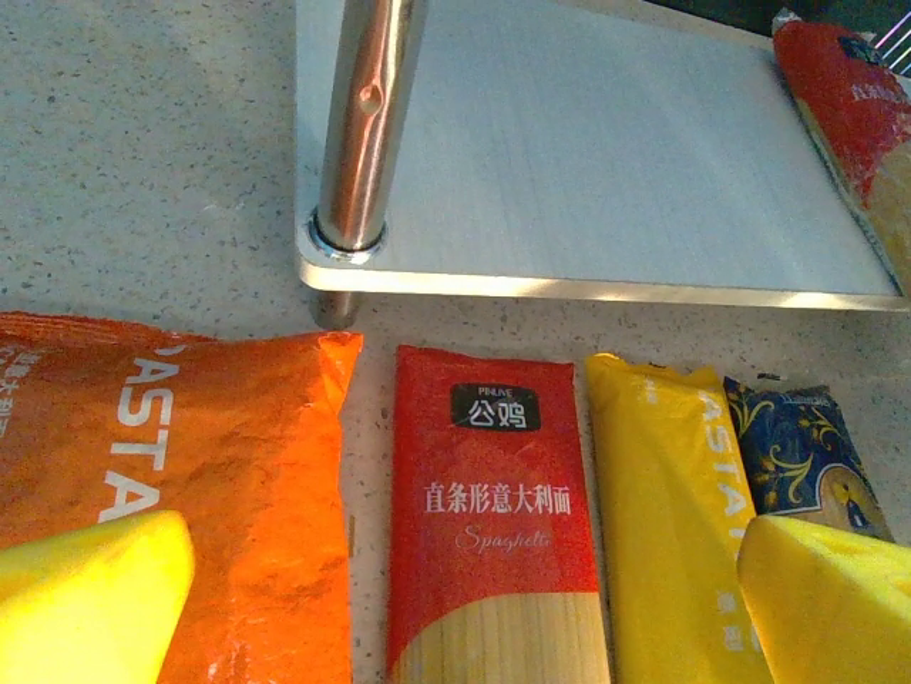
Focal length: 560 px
If the yellow pack at x=678, y=512 rolls and bumps the red pack at x=494, y=602, does the red pack at x=494, y=602 get pushed left or right as the camera sees it?
Answer:
left
Would moving the yellow pack at x=678, y=512 rightward in the camera view bring it horizontally closer to the red pack at x=494, y=602?
Answer:
no
